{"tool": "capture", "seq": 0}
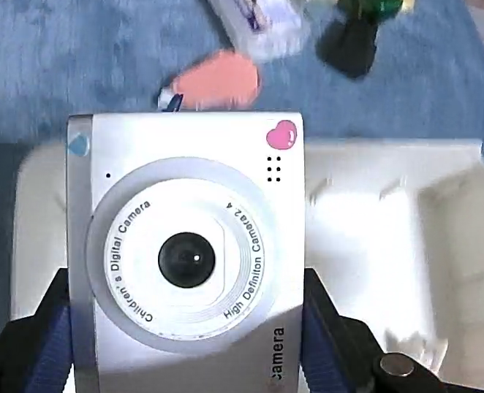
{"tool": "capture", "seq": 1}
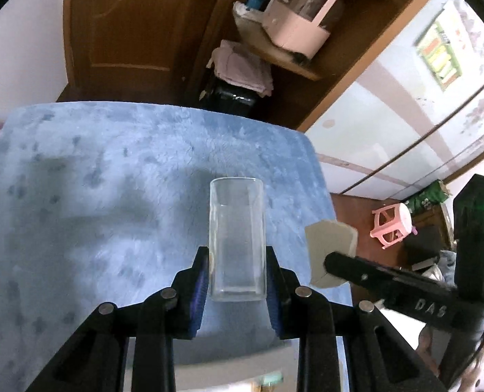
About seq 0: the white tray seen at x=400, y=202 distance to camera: 13.3 inches
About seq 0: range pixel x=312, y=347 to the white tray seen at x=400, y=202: 10.4 inches
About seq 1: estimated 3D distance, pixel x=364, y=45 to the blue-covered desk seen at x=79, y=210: 29.7 inches
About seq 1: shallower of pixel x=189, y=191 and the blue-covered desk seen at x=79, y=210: the blue-covered desk seen at x=79, y=210
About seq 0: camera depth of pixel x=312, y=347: 3.9 inches
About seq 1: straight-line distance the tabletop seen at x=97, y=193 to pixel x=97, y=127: 4.6 inches
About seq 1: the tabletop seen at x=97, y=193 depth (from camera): 8.8 inches
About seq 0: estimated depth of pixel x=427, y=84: 15.3 inches
